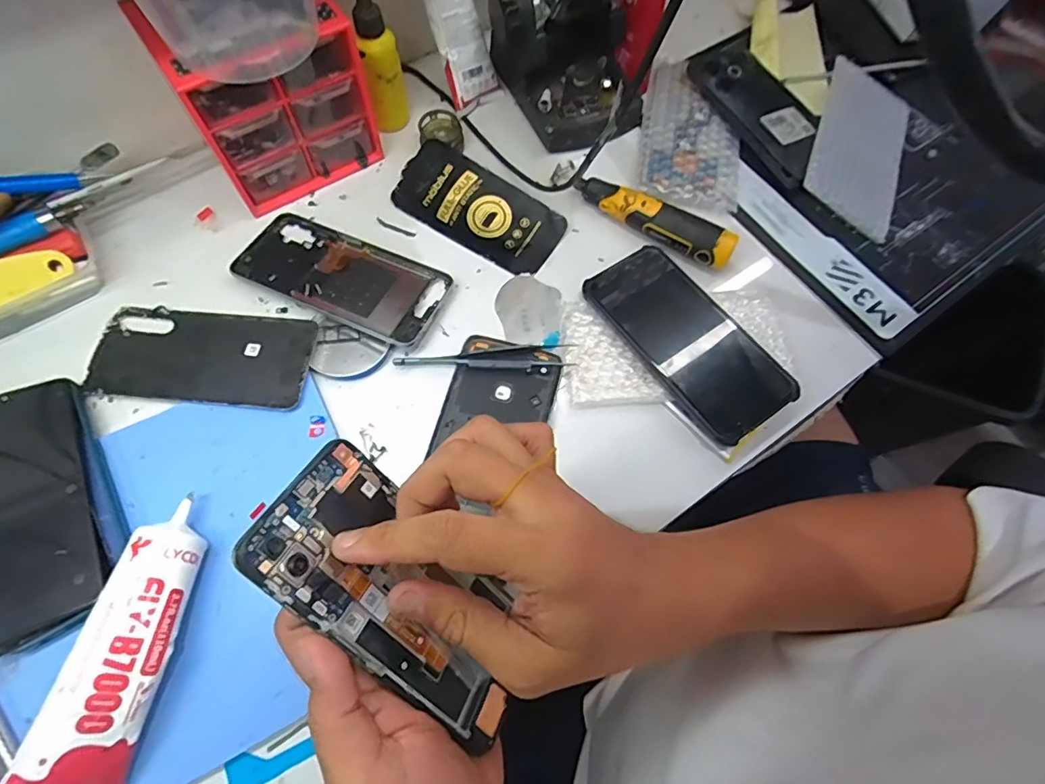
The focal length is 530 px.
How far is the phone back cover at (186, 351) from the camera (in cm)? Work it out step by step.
Endpoints: (95, 348), (308, 366)
Actual span: about 15.4 cm
Span in the image = sqrt((308 - 95)^2 + (366 - 348)^2) = 214 px
Depth = focal length * actual span / span in the image = 530 * 15.4 / 214 = 38.1 cm
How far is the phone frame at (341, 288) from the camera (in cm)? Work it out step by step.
Endpoints: (251, 242), (436, 315)
Actual span: about 15.6 cm
Span in the image = sqrt((436 - 251)^2 + (315 - 242)^2) = 199 px
Depth = focal length * actual span / span in the image = 530 * 15.6 / 199 = 41.5 cm
